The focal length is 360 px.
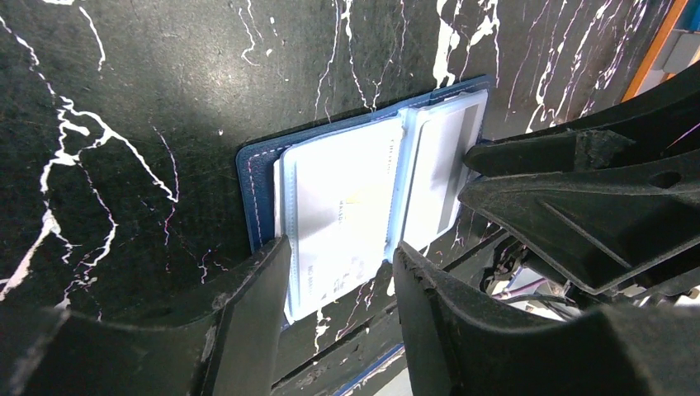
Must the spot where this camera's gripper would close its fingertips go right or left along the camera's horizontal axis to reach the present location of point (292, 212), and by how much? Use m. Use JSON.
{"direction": "left", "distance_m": 0.018}

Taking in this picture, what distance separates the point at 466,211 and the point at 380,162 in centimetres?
14.4

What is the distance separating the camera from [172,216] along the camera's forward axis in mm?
117

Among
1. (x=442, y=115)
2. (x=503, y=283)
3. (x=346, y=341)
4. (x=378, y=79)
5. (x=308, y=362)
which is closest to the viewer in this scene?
(x=378, y=79)

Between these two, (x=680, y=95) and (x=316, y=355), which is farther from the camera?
(x=316, y=355)

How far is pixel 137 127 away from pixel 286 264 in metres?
0.07

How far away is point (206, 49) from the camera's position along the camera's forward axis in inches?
3.91

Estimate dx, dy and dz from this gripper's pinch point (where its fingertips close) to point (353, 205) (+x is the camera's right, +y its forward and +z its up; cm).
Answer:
(0.7, 1.6, 1.6)

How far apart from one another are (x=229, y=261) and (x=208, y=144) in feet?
0.17

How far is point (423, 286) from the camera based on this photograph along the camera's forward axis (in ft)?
0.31

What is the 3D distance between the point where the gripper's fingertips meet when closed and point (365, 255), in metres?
0.04

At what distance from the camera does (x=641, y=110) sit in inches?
6.46

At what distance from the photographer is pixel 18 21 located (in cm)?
7.3

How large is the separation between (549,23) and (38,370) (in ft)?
0.92

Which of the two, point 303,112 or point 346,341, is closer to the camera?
point 303,112

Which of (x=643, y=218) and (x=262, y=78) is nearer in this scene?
(x=262, y=78)

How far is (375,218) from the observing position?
18.2 cm

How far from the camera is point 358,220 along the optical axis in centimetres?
17.3

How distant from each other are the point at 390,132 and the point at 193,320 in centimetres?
12.0

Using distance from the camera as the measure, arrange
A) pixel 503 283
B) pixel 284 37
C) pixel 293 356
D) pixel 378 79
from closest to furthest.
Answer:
pixel 284 37
pixel 378 79
pixel 293 356
pixel 503 283

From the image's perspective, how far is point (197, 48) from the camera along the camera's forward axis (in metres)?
0.10

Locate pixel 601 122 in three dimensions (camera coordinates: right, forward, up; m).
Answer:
(0.127, 0.173, 0.039)

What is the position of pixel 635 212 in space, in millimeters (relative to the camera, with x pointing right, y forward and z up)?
(126, 152, -5)

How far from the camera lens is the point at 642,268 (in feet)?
0.50

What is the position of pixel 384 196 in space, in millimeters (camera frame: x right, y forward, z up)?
(20, 179, 2)

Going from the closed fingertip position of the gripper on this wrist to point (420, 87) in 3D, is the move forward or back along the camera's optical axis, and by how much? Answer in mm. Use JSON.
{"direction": "forward", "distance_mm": 20}

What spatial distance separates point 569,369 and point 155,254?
120 millimetres
